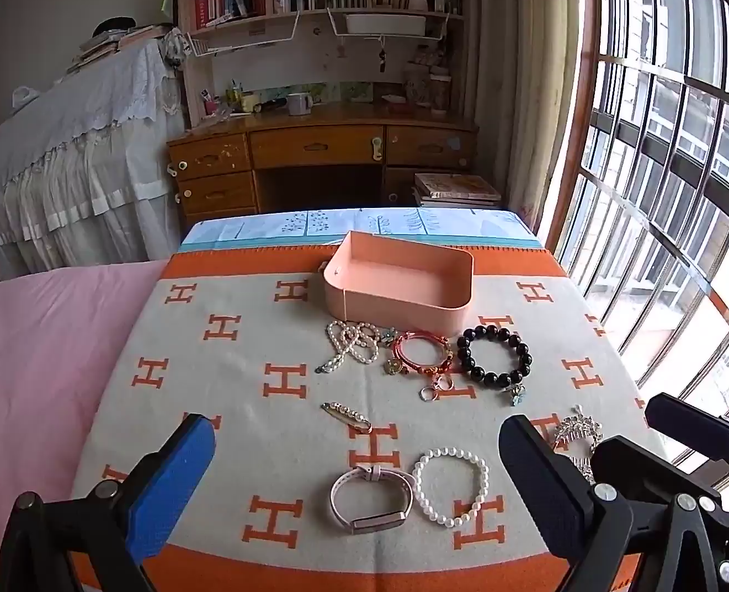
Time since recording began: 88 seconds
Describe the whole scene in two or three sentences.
A table in a bedroom is covered with a light cloth that has orange H shapes and orange borders, and jewelry and a pink wristband are spread over it near an open pink box. Behind it is a wooden desk with drawers and shelves above. Pink bedding is on the left, and a bright window with bars is on the right.
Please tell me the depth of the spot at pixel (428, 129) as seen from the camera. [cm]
84.4
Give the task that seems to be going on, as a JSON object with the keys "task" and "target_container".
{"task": "putting jewelry away", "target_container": "pink box"}
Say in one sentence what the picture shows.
A gripper reaches over a table with an orange and off-white patterned cloth, where bracelets and other jewelry lie in front of an empty pink box.
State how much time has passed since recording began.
88 seconds
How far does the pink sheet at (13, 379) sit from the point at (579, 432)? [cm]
69.5
